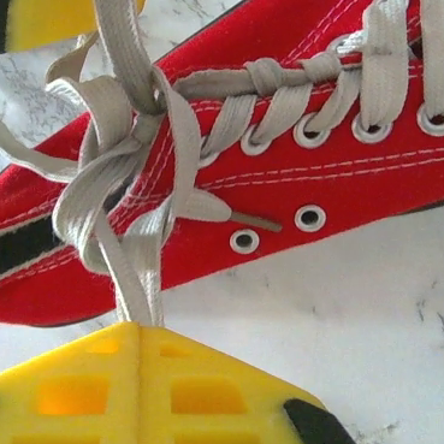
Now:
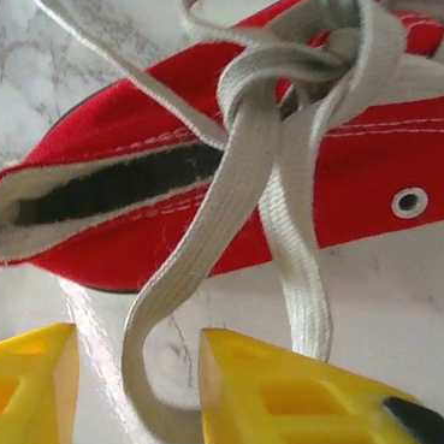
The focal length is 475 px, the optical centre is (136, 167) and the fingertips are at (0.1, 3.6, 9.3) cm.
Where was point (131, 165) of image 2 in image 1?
[19, 232]
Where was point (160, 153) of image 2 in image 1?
[40, 220]
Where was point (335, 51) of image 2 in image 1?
[139, 138]
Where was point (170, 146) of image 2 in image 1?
[45, 214]
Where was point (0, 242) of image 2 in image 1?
out of view
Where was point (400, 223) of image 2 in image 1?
[240, 258]
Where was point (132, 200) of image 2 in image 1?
[15, 264]
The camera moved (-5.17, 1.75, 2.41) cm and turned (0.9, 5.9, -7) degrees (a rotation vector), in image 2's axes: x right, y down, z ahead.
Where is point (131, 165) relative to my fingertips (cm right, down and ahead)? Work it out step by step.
Match in image 1: (19, 232)
Lens distortion: small
Without the rotation = (19, 232) rotated by (-0.9, -5.9, 7) degrees = (-42, 224)
Shift in x = -42 - 131 = -173 px
Pixels from centre = -42 - 136 = -178 px
Depth = (focal length · move right - pixels from centre · move ahead) / shift = (475 · (-5.17) - (-178) · 2.41) / (-173) = (-2455.75 - (-428.98)) / (-173) = -2026.77 / (-173) = 11.7 cm
Right of the camera = (x - centre x) · depth / focal length = (131 - 136) · 11.7 / 475 = -0.1 cm
Down from the camera = (y - centre y) · depth / focal length = (165 - 167) · 11.7 / 475 = 0.0 cm
Offset = (right, down, depth) - fingertips = (-0.1, 0.0, 11.7) - (0.1, 3.6, 9.3) = (-0.2, -3.6, 2.4) cm
Between the fingers? no
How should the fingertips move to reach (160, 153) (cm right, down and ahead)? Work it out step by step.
Match in image 1: (40, 220)
Lens distortion: small
Without the rotation = (40, 220) rotated by (-0.9, -5.9, 7) degrees = (-19, 214)
Shift in x = -19 - 160 = -179 px
Pixels from centre = -19 - 136 = -155 px
Depth = (focal length · move right - pixels from centre · move ahead) / shift = (475 · (-5.17) - (-155) · 2.41) / (-179) = (-2455.75 - (-373.55)) / (-179) = -2082.2 / (-179) = 11.6 cm
Right of the camera = (x - centre x) · depth / focal length = (160 - 136) · 11.6 / 475 = 0.6 cm
Down from the camera = (y - centre y) · depth / focal length = (153 - 167) · 11.6 / 475 = -0.3 cm
Offset = (right, down, depth) - fingertips = (0.6, -0.3, 11.6) - (0.1, 3.6, 9.3) = (0.5, -3.9, 2.3) cm
Between the fingers? no
